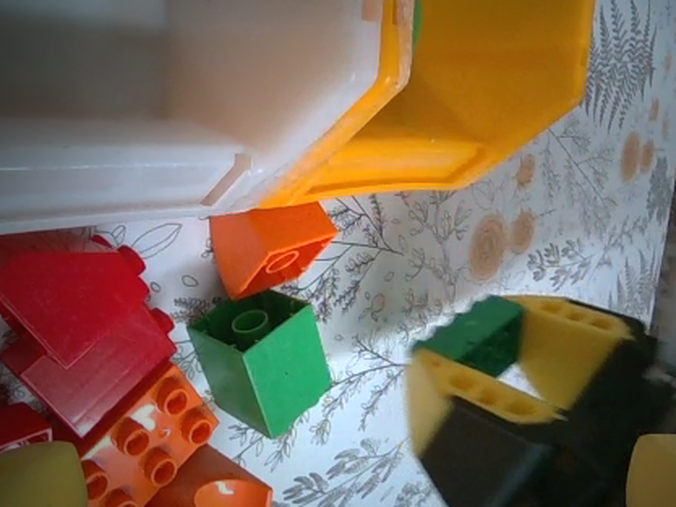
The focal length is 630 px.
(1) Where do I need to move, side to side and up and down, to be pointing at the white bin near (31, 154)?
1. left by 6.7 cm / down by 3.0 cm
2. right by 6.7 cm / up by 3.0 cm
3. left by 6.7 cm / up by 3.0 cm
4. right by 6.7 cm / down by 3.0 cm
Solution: 3.
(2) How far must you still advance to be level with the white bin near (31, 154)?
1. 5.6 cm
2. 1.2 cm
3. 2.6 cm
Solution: 1.
